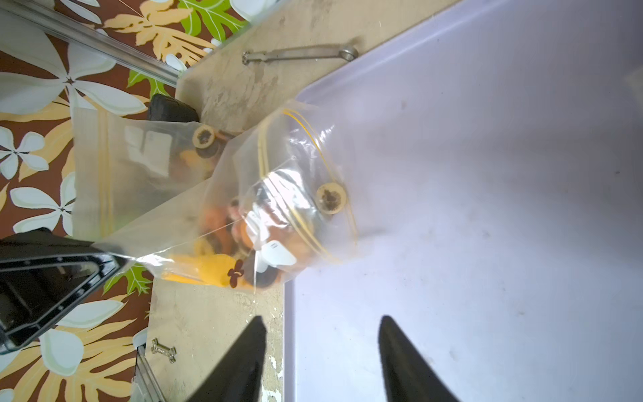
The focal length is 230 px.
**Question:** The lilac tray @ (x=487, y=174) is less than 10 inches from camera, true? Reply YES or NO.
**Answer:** YES

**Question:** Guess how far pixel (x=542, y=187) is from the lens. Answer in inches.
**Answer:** 5.4

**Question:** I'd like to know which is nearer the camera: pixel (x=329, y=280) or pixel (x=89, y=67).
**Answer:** pixel (x=329, y=280)

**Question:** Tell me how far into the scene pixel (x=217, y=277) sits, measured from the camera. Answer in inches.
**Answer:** 6.5

